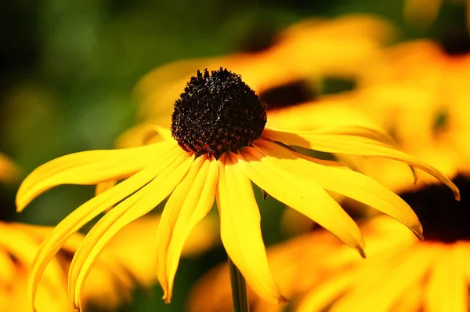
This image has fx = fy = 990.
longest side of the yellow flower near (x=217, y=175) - 0.066m
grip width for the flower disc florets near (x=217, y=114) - 0.015m
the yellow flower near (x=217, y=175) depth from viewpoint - 0.152m
